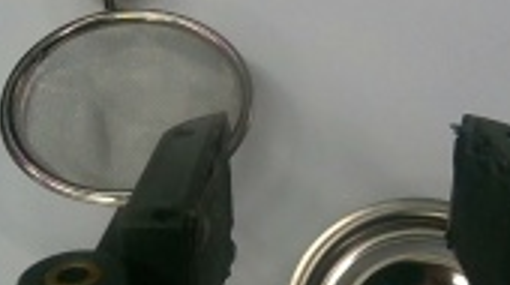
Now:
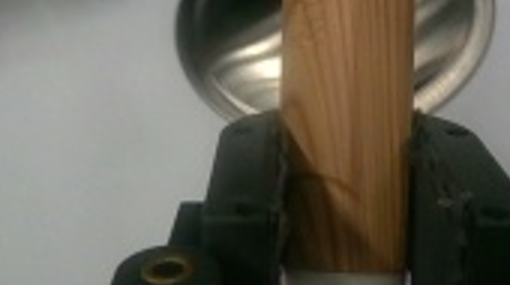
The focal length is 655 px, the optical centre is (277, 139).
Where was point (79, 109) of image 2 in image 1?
out of view
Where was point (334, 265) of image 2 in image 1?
moved
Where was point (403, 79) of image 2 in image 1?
moved
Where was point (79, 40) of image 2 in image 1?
out of view
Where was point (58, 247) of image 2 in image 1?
out of view
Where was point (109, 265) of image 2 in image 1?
out of view
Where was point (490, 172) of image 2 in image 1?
on the gripper
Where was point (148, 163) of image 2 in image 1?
out of view
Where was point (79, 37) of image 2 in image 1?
out of view
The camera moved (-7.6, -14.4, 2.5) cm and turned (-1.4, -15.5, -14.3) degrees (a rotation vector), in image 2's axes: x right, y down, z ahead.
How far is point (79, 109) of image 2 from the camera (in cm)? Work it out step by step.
Match in image 1: out of view, so can't triangulate
Depth ≈ 30.4 cm
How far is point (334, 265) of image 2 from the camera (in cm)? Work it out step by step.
Match in image 1: it moved, so can't triangulate
Depth ≈ 9.8 cm
